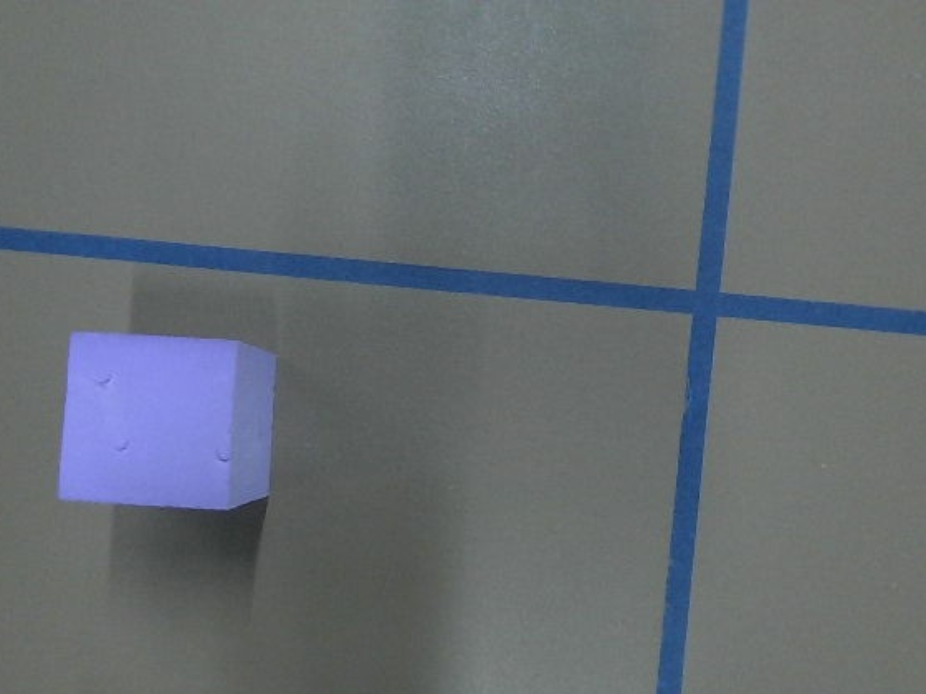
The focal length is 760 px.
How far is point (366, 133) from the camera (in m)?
0.33
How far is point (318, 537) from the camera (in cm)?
32.7
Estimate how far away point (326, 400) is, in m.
0.33
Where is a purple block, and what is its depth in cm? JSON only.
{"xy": [164, 423], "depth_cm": 27.0}
